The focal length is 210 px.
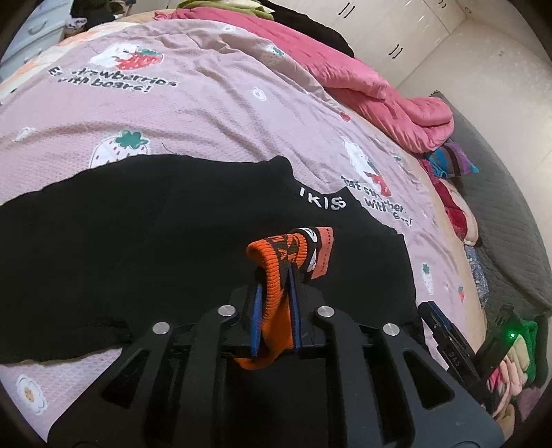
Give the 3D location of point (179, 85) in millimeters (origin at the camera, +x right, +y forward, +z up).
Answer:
(-149, 257, 208)

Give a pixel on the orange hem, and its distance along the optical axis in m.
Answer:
(273, 296), 0.097 m

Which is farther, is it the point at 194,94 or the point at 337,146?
the point at 337,146

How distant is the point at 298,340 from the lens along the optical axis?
2.53 inches

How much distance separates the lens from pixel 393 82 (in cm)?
208.0

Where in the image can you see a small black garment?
(145, 241)

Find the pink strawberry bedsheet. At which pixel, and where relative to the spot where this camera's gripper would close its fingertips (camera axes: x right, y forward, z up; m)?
(207, 114), offset (-0.091, 0.119, 0.175)

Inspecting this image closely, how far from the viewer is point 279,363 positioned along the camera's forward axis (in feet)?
0.479

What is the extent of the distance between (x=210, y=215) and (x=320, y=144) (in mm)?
298

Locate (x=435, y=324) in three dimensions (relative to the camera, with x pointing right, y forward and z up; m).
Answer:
(0.195, 0.180, -0.129)

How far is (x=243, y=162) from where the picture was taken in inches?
9.71

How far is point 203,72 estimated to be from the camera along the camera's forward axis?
0.301 m

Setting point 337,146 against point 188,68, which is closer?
point 188,68

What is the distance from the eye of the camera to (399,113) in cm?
91.0

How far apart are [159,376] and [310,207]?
0.241 metres

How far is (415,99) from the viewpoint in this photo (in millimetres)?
1139

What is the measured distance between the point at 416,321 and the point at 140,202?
401 millimetres

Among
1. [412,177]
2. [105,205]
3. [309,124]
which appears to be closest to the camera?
[105,205]

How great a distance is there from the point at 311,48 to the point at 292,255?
0.769 meters

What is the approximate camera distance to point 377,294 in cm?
25.2
